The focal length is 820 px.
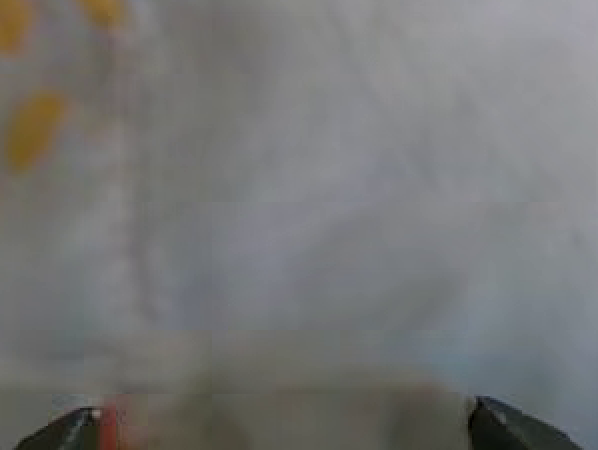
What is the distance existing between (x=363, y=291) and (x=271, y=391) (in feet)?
0.06

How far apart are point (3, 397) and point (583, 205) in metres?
0.09

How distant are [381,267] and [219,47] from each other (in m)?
0.04

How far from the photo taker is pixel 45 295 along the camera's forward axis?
116 millimetres

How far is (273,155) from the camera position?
11.5cm

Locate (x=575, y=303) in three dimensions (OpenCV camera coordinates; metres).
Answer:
(0.039, 0.011, 0.121)

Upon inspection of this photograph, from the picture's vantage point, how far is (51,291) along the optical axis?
0.12 m

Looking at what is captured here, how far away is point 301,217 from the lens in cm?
11.5

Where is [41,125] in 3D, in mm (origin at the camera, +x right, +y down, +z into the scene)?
(-38, -15, 120)

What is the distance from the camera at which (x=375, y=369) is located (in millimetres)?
115

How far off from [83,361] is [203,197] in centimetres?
2.9

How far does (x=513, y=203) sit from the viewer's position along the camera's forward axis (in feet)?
0.39

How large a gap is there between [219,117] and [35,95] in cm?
2.9

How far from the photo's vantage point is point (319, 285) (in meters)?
0.12

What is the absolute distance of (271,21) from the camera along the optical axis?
116 millimetres

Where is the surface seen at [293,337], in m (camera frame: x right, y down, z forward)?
(-0.001, 0.016, 0.116)

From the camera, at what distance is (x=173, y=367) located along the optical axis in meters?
0.12
